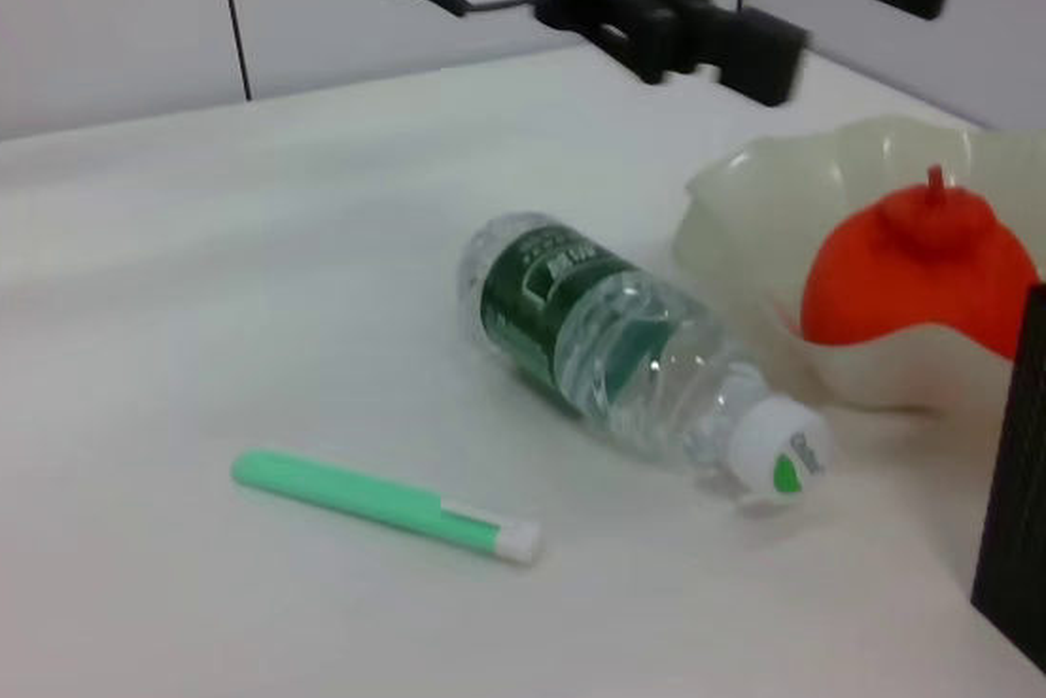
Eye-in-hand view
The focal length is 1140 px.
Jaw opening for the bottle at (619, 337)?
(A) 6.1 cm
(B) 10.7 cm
(A) 6.1 cm
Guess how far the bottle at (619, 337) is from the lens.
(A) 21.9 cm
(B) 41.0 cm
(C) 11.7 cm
(B) 41.0 cm
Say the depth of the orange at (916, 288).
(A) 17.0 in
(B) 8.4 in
(A) 17.0 in
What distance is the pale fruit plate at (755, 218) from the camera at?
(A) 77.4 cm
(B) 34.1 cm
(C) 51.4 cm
(C) 51.4 cm
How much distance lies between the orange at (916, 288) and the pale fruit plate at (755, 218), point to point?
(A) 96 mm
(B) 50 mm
(A) 96 mm
